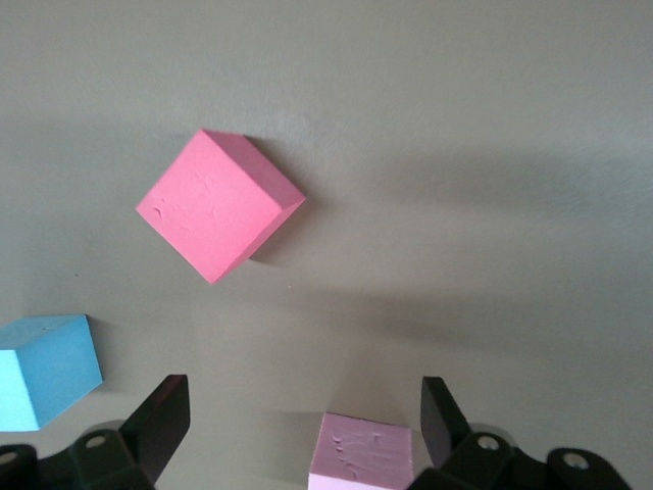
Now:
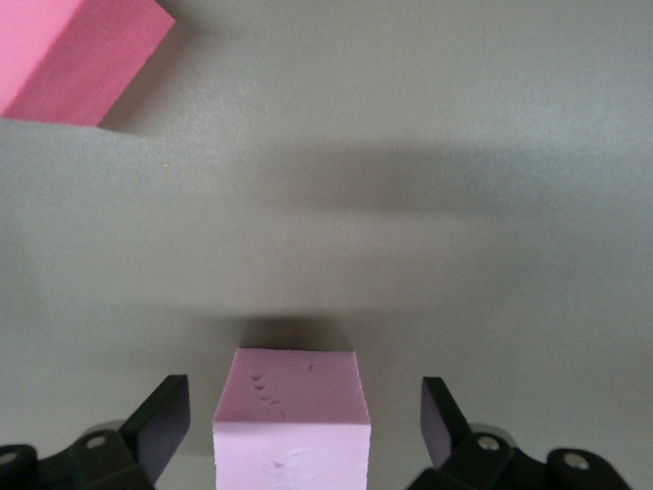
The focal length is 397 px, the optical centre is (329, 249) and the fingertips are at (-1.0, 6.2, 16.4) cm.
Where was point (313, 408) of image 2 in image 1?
[375, 474]
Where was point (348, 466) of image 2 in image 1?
out of view
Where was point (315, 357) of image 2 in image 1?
[380, 429]
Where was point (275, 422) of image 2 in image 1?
[349, 480]
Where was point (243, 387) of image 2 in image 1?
[328, 447]
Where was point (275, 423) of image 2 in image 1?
[350, 481]
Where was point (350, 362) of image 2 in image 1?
[405, 438]
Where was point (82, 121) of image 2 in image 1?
[243, 262]
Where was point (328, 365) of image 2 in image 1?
[389, 438]
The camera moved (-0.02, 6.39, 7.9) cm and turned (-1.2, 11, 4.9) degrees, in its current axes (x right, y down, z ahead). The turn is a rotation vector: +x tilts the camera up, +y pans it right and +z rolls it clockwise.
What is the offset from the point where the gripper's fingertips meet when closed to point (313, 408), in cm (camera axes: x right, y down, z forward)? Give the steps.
Match in image 1: (375, 474)
Lens distortion: small
With the camera's turn undone = (375, 474) rotated by (1.2, -11, -4.9) degrees = (317, 460)
Disparity in y = 460 - 408 = 52 px
Pixels from centre = 460 - 249 = 211 px
Depth = (focal length × move down - pixels from centre × move ahead) / disparity = (397 × 6.39 - 211 × 7.9) / 52 = (2536.83 - 1666.9) / 52 = 869.93 / 52 = 16.7 cm
Right of the camera = (x - centre x) × depth / focal length = (313 - 329) × 16.7 / 397 = -0.7 cm
Down from the camera = (y - centre y) × depth / focal length = (408 - 249) × 16.7 / 397 = 6.7 cm
Offset = (right, down, depth) - fingertips = (-0.7, 6.7, 16.7) - (-1.0, 6.2, 16.4) = (0.3, 0.5, 0.3) cm
Is that point where the fingertips would close? yes
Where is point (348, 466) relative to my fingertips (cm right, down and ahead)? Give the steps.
Match in image 1: out of view, so can't triangulate
Depth ≈ 16.1 cm
Right of the camera = (x - centre x) × depth / focal length = (348 - 329) × 16.1 / 397 = 0.8 cm
Down from the camera = (y - centre y) × depth / focal length = (466 - 249) × 16.1 / 397 = 8.8 cm
Offset = (right, down, depth) - fingertips = (0.8, 8.8, 16.1) - (-1.0, 6.2, 16.4) = (1.8, 2.6, -0.3) cm
Is that point where the fingertips would close? no
